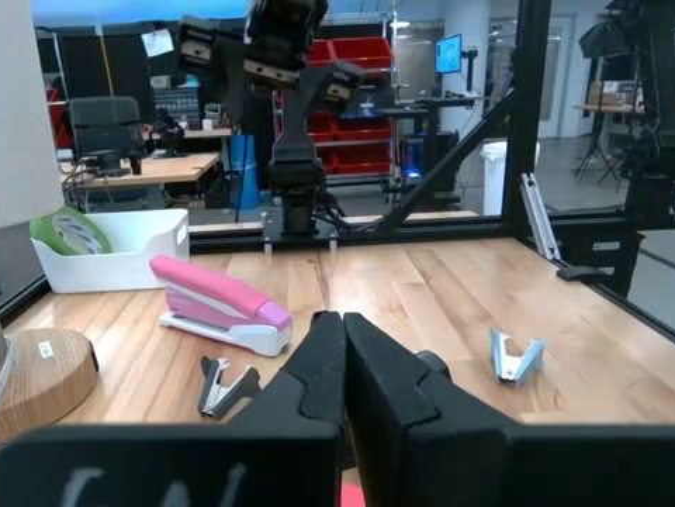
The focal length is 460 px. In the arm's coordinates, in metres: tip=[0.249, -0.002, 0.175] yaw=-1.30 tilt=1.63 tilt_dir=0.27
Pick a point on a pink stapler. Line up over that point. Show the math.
Pink stapler: at (222, 310)
Going straight down, the gripper lands: below the picture
Error right in the picture ≈ -0.100 m
Error up in the picture ≈ 0.337 m
Picture right, in the arm's axes = (cos(yaw), sin(yaw)) = (cos(-1.30), sin(-1.30)) = (0.267, -0.964)
Picture up, in the arm's axes = (-sin(yaw), cos(yaw)) = (0.964, 0.267)
Move = error right · picture right + error up · picture up = -0.100 · (0.267, -0.964) + 0.337 · (0.964, 0.267) = (0.298, 0.186) m
Goal = tip + move = (0.249, -0.002) + (0.298, 0.186) = (0.547, 0.184) m
Distance to move = √(0.298² + 0.186²) = 0.351 m
Lined up before moving (within 0.02 m)? 0.351 ≥ 0.02, so no
